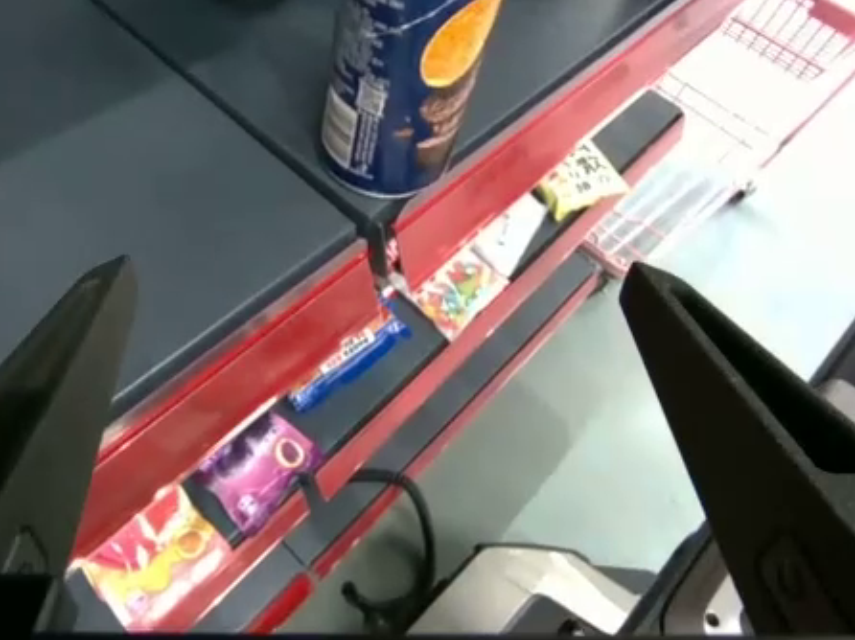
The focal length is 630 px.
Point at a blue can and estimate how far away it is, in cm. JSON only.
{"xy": [416, 20], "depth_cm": 22.6}
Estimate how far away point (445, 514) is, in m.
1.16
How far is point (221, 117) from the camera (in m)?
0.32
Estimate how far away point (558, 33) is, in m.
0.38
